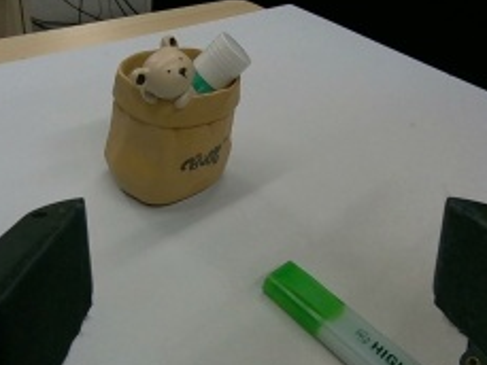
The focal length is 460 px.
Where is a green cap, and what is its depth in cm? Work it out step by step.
Position in the image: (292, 287)
Endpoints: (275, 272), (327, 319)
Span in pixels = sqrt((327 - 275)^2 + (319 - 272)^2) = 70 px
Real span: about 3.7 cm
Depth = focal length * real span / span in pixels = 460 * 3.7 / 70 = 24.3 cm
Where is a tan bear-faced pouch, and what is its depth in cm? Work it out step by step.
Position in the image: (169, 141)
Endpoints: (112, 122), (231, 141)
Span in pixels = sqrt((231 - 112)^2 + (141 - 122)^2) = 121 px
Real span: about 7.7 cm
Depth = focal length * real span / span in pixels = 460 * 7.7 / 121 = 29.3 cm
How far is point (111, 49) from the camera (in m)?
0.47
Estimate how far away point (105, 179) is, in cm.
31.3
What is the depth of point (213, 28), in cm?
55.6
